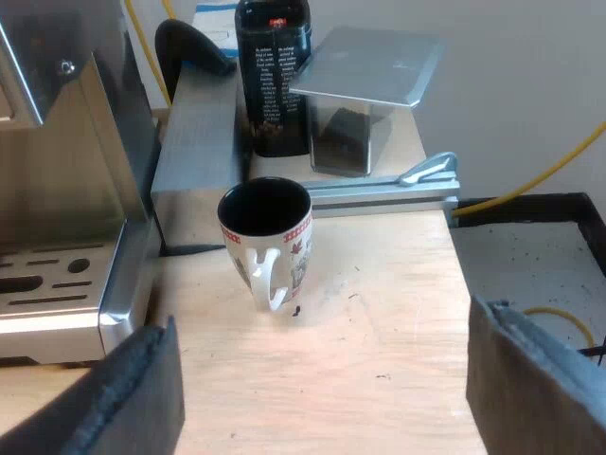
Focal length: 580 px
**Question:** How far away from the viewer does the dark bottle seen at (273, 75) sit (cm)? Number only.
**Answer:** 64.1

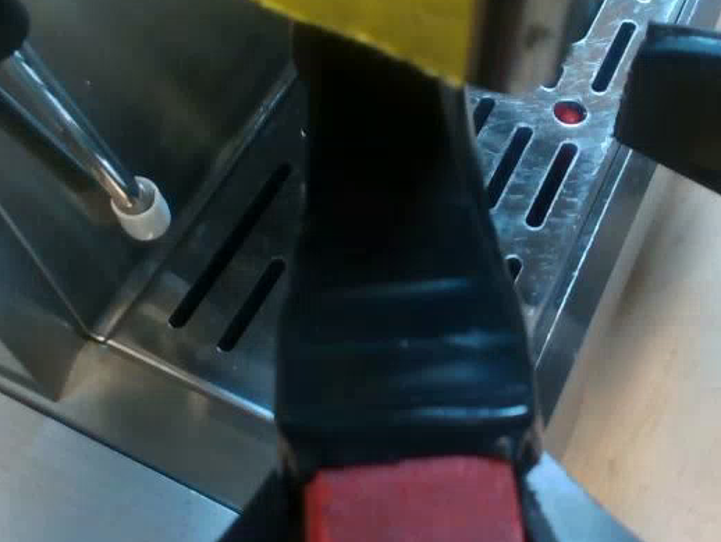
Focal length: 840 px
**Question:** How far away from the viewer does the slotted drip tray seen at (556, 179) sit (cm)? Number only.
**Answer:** 26.6

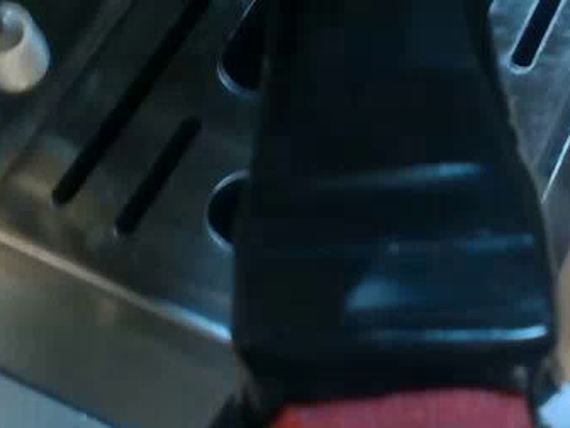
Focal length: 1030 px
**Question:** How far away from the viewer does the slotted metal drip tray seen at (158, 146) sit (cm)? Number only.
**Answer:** 23.3

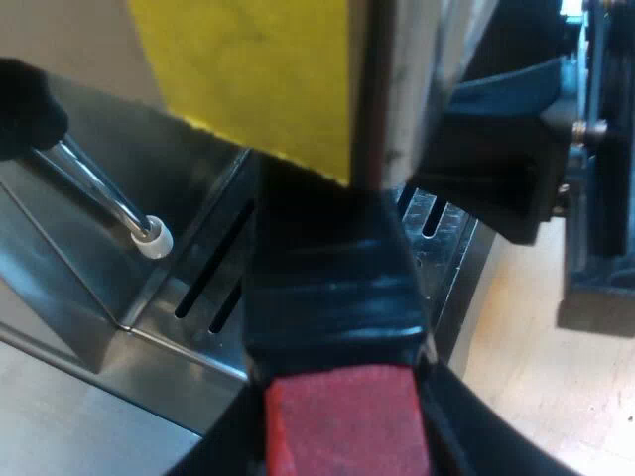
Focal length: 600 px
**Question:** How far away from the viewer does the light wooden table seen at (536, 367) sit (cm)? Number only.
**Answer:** 29.2

